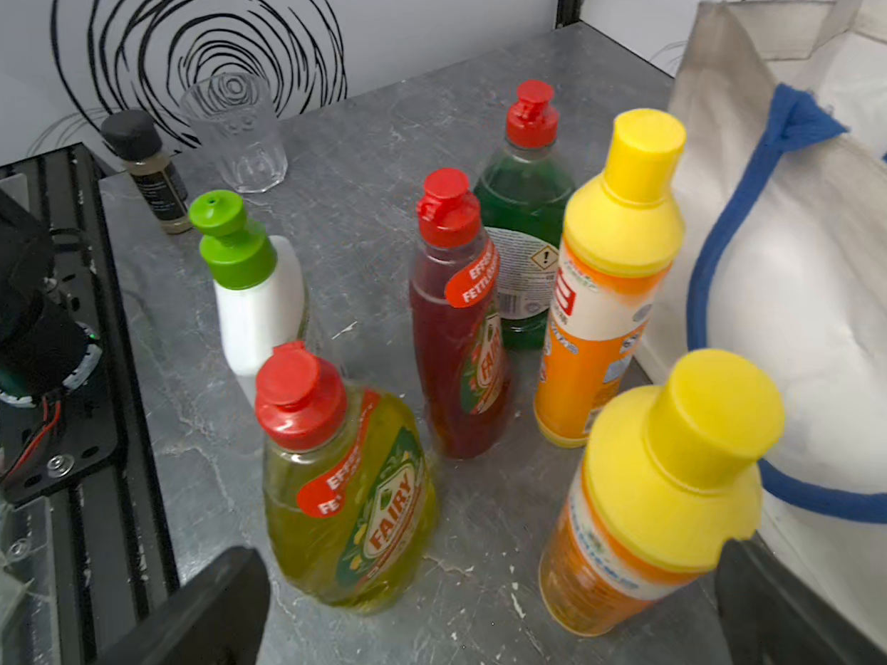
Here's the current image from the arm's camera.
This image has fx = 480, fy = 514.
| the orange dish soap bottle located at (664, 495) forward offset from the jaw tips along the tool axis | 3.3 cm |
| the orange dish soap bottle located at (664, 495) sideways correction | 4.7 cm right |
